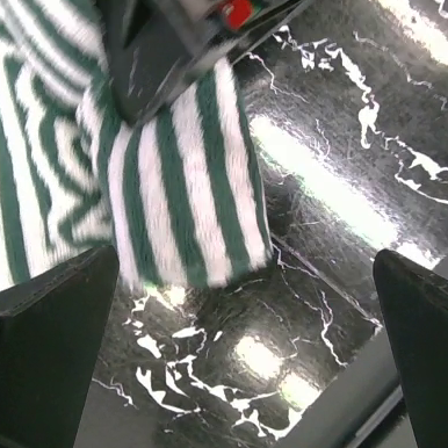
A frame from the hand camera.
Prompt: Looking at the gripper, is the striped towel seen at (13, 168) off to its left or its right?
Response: It's left for the striped towel seen at (13, 168).

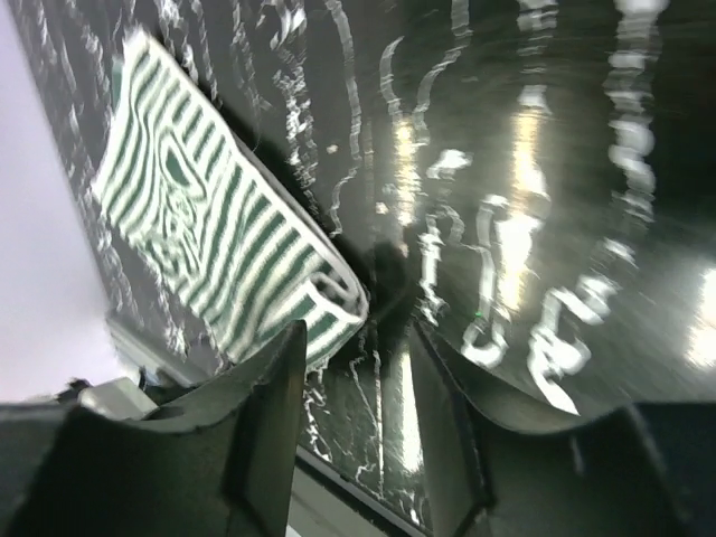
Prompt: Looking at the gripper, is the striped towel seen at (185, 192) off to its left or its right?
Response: It's left for the striped towel seen at (185, 192).

